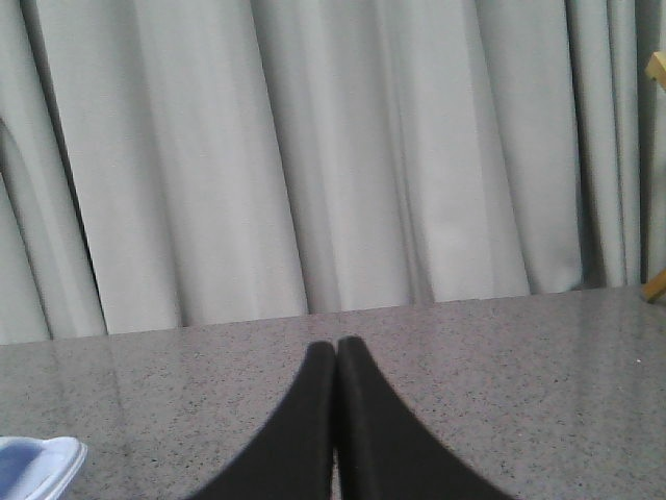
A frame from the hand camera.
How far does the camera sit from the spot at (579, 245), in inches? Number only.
27.3
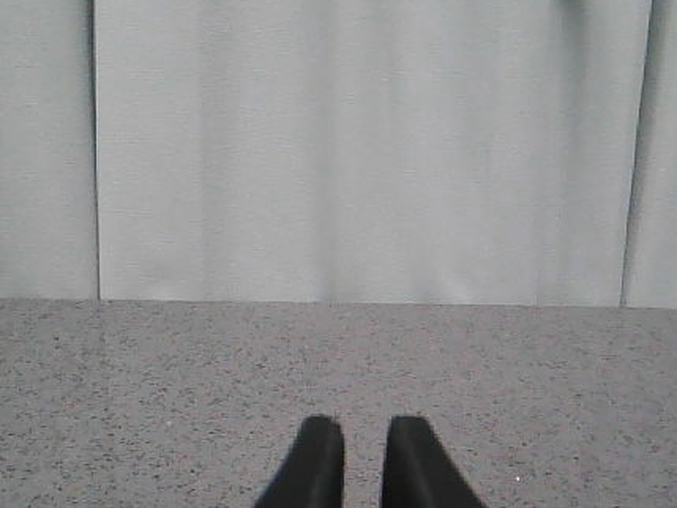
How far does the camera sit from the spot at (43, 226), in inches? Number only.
23.4
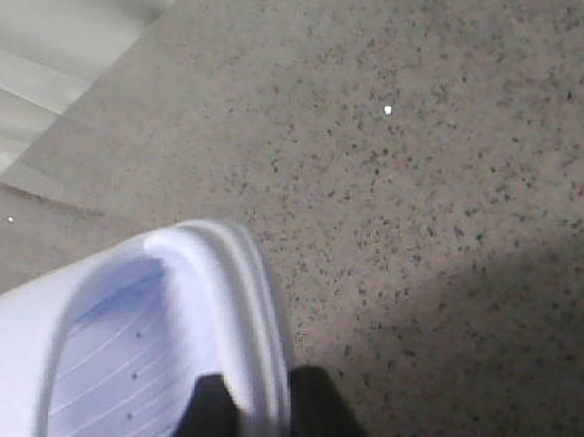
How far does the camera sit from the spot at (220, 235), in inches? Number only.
5.4
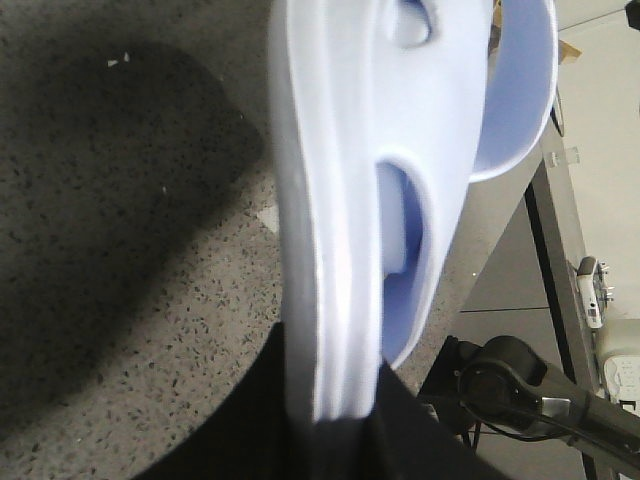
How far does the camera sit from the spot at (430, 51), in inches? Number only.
5.0
